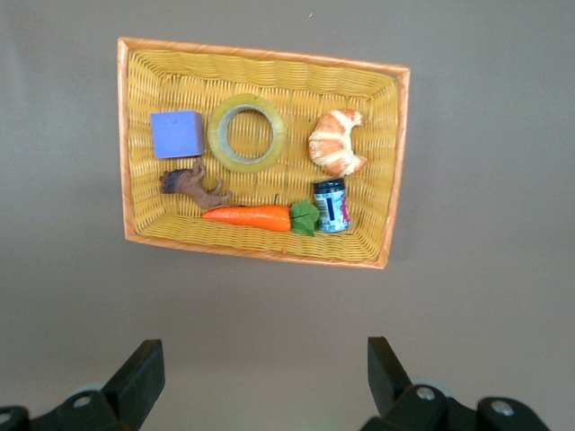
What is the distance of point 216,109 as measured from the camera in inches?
19.29

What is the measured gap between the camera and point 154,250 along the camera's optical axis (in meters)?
0.579

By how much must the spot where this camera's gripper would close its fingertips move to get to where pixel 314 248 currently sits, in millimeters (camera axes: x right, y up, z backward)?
(48, 12, -363)

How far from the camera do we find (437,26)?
0.504 metres

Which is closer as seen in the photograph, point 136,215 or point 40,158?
point 136,215

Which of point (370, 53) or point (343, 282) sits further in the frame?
point (343, 282)

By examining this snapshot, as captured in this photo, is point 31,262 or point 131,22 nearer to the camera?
point 131,22

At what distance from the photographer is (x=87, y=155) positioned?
55.4 centimetres

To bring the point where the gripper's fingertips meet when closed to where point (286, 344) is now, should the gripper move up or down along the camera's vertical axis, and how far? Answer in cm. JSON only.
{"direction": "down", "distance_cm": 16.2}

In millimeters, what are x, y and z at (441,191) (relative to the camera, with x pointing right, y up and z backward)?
(241, 40, -549)

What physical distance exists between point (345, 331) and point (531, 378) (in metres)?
0.340

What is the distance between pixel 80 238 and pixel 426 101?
59.9cm

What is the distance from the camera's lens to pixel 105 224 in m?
0.573

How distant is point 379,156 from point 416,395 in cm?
44.6

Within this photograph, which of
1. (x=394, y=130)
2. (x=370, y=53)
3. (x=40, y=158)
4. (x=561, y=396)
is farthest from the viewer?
(x=561, y=396)

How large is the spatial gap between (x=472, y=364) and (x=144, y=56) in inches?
28.20

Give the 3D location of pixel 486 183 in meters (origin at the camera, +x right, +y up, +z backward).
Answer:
(0.310, 0.053, -0.544)

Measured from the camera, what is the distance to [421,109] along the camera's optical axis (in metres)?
0.526

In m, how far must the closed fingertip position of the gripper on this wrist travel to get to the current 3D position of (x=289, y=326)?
0.452

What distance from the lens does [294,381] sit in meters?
0.616

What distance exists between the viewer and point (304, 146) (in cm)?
54.3

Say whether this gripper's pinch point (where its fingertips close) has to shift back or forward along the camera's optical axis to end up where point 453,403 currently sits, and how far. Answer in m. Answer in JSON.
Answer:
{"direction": "back", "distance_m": 0.059}

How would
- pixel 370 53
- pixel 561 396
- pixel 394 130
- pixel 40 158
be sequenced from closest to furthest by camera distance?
1. pixel 394 130
2. pixel 370 53
3. pixel 40 158
4. pixel 561 396

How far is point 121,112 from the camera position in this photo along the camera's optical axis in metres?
0.468

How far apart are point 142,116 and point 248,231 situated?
0.230 meters

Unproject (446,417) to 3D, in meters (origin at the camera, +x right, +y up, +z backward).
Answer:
(0.044, -0.056, -0.096)

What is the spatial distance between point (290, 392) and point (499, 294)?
1.306ft
